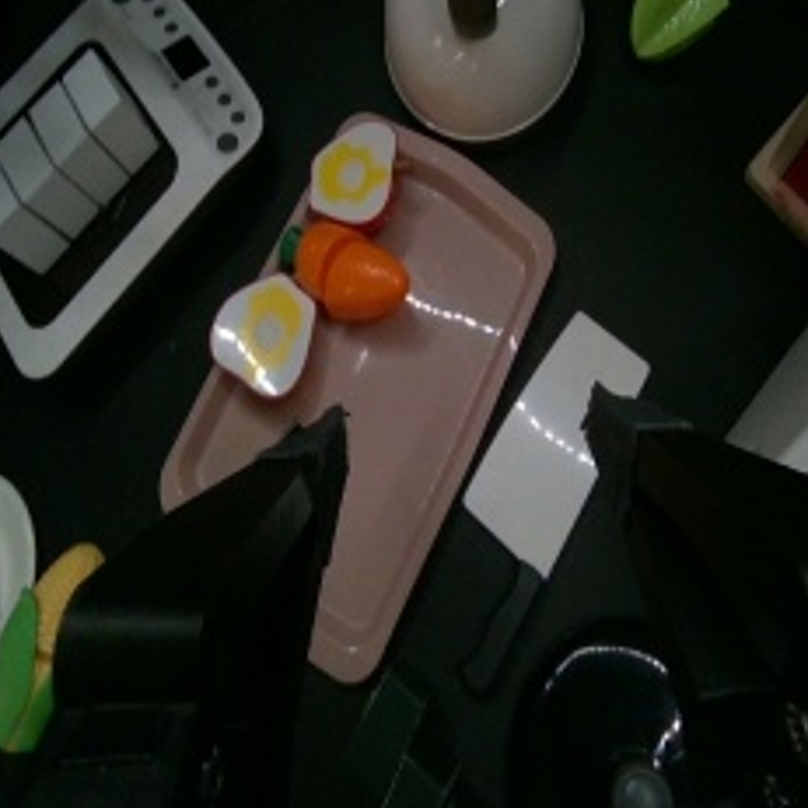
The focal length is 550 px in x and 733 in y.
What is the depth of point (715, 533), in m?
0.09
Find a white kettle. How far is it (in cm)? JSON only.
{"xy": [484, 40], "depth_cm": 28.9}
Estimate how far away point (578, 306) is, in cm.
30.7
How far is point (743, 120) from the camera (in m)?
0.32
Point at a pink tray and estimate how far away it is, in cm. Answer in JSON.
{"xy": [421, 386], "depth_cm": 30.5}
